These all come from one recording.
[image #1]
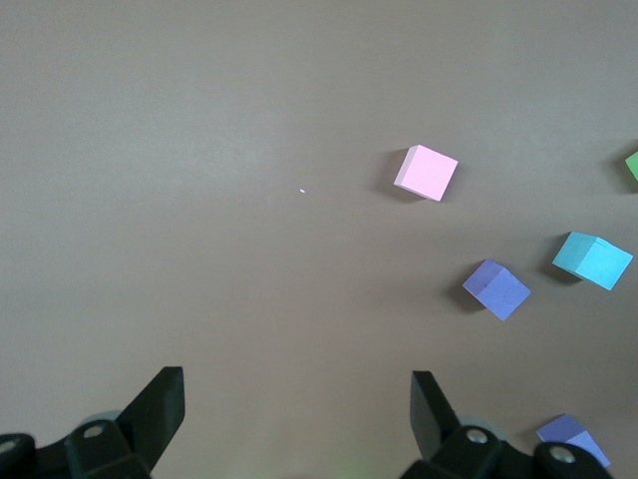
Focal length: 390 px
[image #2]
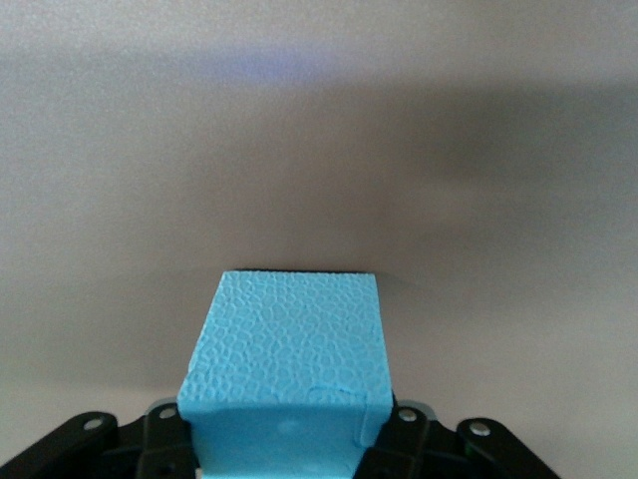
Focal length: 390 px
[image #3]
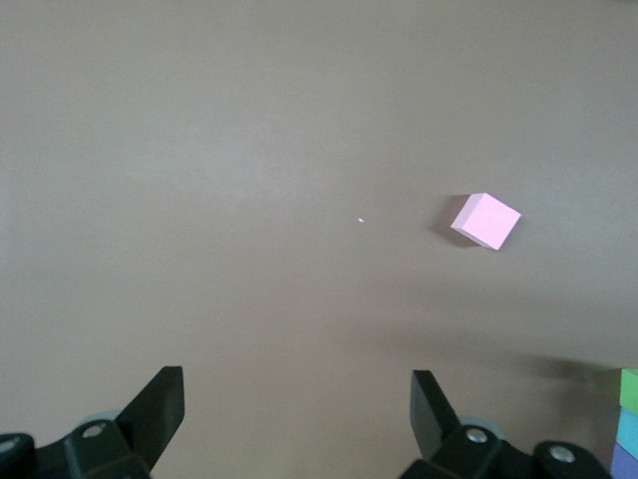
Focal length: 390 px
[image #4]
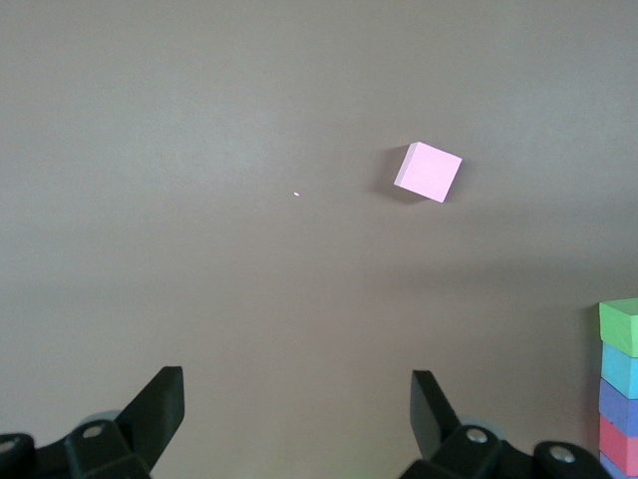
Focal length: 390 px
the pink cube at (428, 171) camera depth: 485 millimeters
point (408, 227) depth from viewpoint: 565 millimeters
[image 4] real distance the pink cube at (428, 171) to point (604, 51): 293 millimeters
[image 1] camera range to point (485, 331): 632 millimeters
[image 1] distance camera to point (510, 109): 578 millimeters
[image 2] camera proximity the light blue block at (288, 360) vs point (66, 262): the light blue block at (288, 360)
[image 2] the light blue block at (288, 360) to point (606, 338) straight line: 144 millimeters
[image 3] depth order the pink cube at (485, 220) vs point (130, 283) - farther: point (130, 283)
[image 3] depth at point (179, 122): 626 millimeters
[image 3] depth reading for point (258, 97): 615 millimeters
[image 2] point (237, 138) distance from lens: 129 millimeters
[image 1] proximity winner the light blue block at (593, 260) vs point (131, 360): the light blue block at (593, 260)
